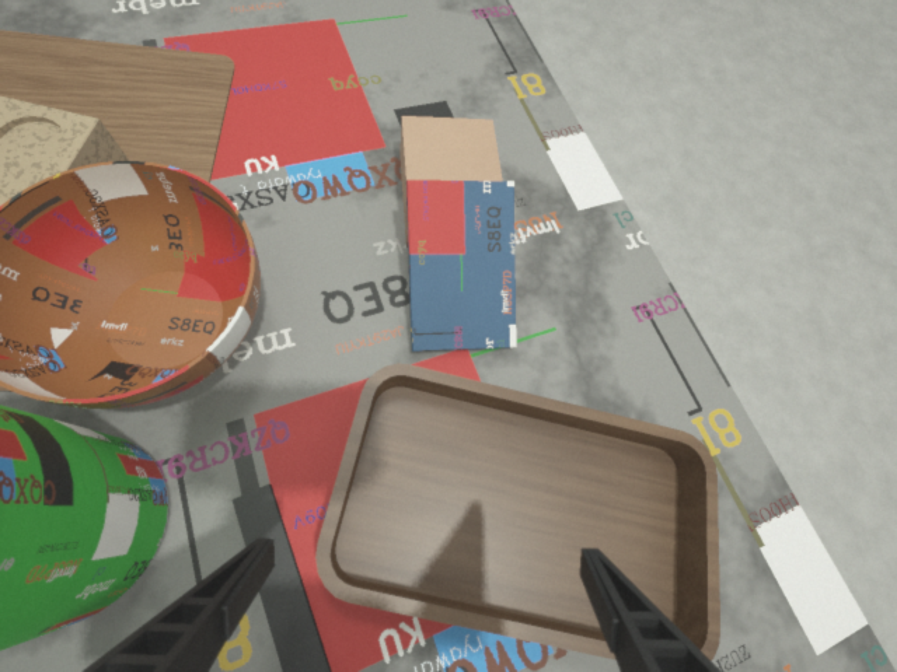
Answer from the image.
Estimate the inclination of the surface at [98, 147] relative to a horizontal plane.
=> 90°
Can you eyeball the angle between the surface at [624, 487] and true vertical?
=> 90°
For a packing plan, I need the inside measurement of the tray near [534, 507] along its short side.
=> 8.6 centimeters
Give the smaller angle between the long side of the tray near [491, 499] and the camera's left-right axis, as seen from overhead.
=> 12°
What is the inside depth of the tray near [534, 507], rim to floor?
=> 2.1 centimeters
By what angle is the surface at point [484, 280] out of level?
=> 25°
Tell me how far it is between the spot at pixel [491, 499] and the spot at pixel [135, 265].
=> 20.8 centimeters
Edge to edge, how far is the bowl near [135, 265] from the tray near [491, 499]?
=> 5.5 centimeters
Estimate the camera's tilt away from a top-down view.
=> 22°
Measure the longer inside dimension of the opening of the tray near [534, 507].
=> 15.6 centimeters
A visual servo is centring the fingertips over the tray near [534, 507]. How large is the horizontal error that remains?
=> 5.3 centimeters
